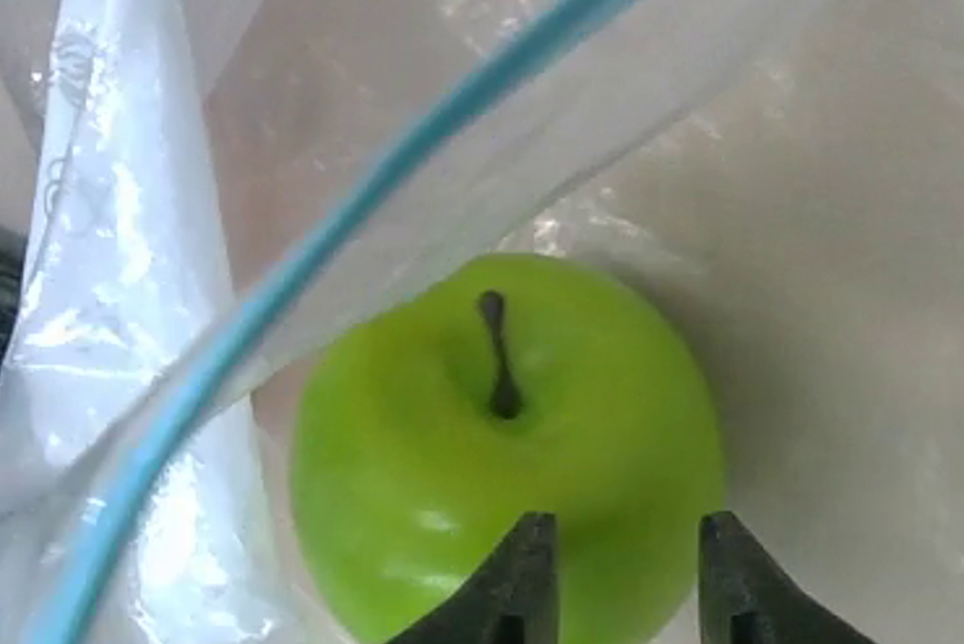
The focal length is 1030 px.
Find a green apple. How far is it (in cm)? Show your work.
Location: (527, 387)
Opposite edges: (298, 422), (721, 498)
Size in the image = √((721 − 298)² + (498 − 422)²) = 430 px
True size ≈ 7.3 cm
Depth = focal length × true size ÷ size in the image = 1030 × 7.3 ÷ 430 = 17.5 cm
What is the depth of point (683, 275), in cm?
20.3
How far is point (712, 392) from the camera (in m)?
0.209
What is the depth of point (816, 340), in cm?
19.2
